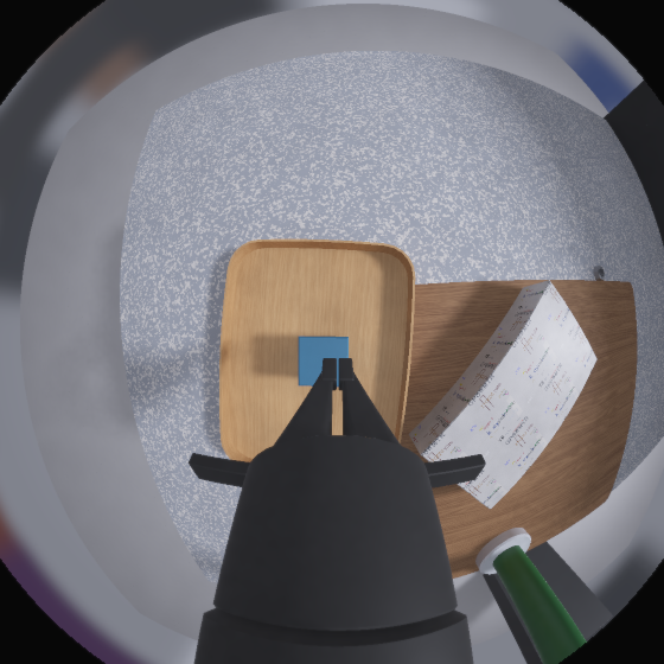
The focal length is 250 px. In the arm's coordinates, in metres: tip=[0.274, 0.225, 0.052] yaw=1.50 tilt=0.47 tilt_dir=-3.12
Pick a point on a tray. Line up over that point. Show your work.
Tray: at (311, 304)
Going straight down, the gripper lands at: (340, 357)
Error right in the picture: about -0.028 m
Error up in the picture: about 0.046 m
Picture right, in the arm's axes = (cos(yaw), sin(yaw)) = (cos(1.50), sin(1.50)) = (0.071, 0.997)
Picture up, in the arm's axes = (-sin(yaw), cos(yaw)) = (-0.997, 0.071)
Move = error right * picture right + error up * picture up = -0.028 * (0.071, 0.997) + 0.046 * (-0.997, 0.071) = (-0.048, -0.025) m
Target = tip + move = (0.274, 0.225) + (-0.048, -0.025) = (0.226, 0.200) m
Distance to move = sqrt((-0.048)^2 + (-0.025)^2) = 0.054 m
Lined up before moving (within 0.02 m)? 0.054 >= 0.02, so no
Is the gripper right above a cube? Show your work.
Cube: at (315, 353)
Going straight down, the gripper lands at: (340, 357)
Error right in the picture: about -0.019 m
Error up in the picture: about 0.003 m
Picture right, in the arm's axes = (cos(yaw), sin(yaw)) = (cos(1.50), sin(1.50)) = (0.071, 0.997)
Picture up, in the arm's axes = (-sin(yaw), cos(yaw)) = (-0.997, 0.071)
Move = error right * picture right + error up * picture up = -0.019 * (0.071, 0.997) + 0.003 * (-0.997, 0.071) = (-0.004, -0.019) m
Target = tip + move = (0.274, 0.225) + (-0.004, -0.019) = (0.270, 0.206) m
Distance to move = sqrt((-0.004)^2 + (-0.019)^2) = 0.019 m
Lined up (within 0.02 m)? 0.019 < 0.02, so yes
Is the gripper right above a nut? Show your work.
Nut: at (599, 273)
Going straight down, the gripper lands at: (340, 357)
Error right in the picture: about 0.367 m
Error up in the picture: about 0.099 m
Picture right, in the arm's axes = (cos(yaw), sin(yaw)) = (cos(1.50), sin(1.50)) = (0.071, 0.997)
Picture up, in the arm's axes = (-sin(yaw), cos(yaw)) = (-0.997, 0.071)
Move = error right * picture right + error up * picture up = 0.367 * (0.071, 0.997) + 0.099 * (-0.997, 0.071) = (-0.073, 0.373) m
Target = tip + move = (0.274, 0.225) + (-0.073, 0.373) = (0.201, 0.598) m
Distance to move = sqrt((-0.073)^2 + 0.373^2) = 0.380 m
Lined up (within 0.02 m)? 0.380 >= 0.02, so no
